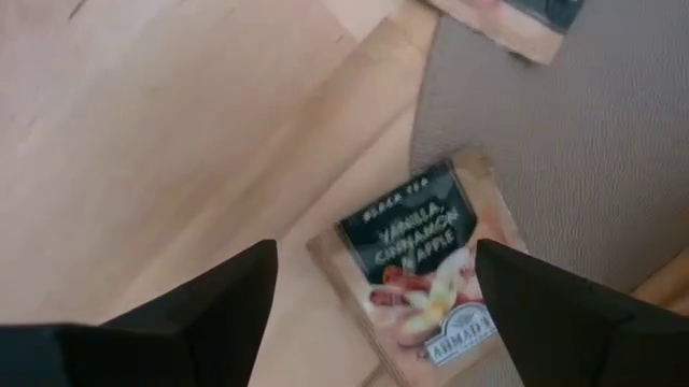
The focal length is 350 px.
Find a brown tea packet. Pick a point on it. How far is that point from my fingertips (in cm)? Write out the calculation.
Where the fingertips would meet: at (379, 257), depth: about 11.0 cm
Brown tea packet: at (393, 256), depth: about 11.7 cm
Forward = object depth - fingertip depth = 11.7 - 11.0 = 0.7 cm
Right of the fingertips: about 0.5 cm
Down from the fingertips: about 0.1 cm
Total distance = sqrt(forward^2 + right^2 + down^2) = sqrt(0.7^2 + 0.5^2 + 0.1^2) = 0.9 cm
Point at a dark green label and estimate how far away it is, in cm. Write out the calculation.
Location: (412, 226)
Opposite edges: (357, 263), (465, 199)
Size in the image = sqrt((465 - 357)^2 + (263 - 199)^2) = 126 px
True size: about 4.3 cm
Distance from the camera = focal length * true size / size in the image = 350 * 4.3 / 126 = 11.9 cm
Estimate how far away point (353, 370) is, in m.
0.13
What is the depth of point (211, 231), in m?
0.11
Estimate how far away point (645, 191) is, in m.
0.13
